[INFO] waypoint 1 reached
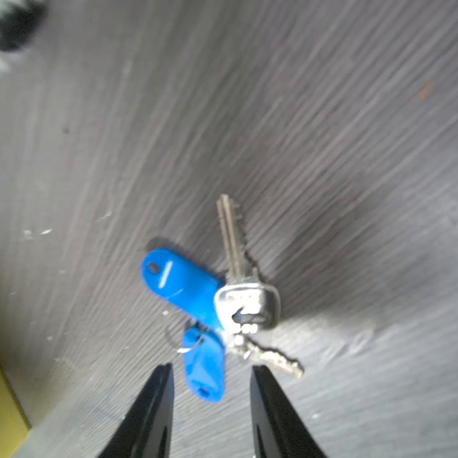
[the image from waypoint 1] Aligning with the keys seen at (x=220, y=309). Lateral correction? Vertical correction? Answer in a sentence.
For a straight-on approach to the keys seen at (x=220, y=309), shift the end effector 0.1 centimeters to the right and 1.2 centimeters up.
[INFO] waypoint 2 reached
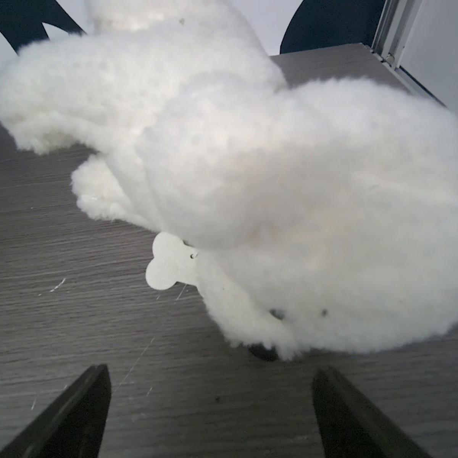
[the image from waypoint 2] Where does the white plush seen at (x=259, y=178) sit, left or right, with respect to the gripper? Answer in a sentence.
In the photo, the white plush seen at (x=259, y=178) is found to the right of the gripper.
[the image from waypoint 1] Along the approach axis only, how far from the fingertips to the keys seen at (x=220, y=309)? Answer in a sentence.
The along-axis distance from the fingertips to the keys seen at (x=220, y=309) works out to 2.0 centimeters.
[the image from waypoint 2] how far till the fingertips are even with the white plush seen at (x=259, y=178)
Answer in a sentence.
The forward distance from the fingertips along the gripper's pointing direction to the white plush seen at (x=259, y=178) is 0.6 centimeters.
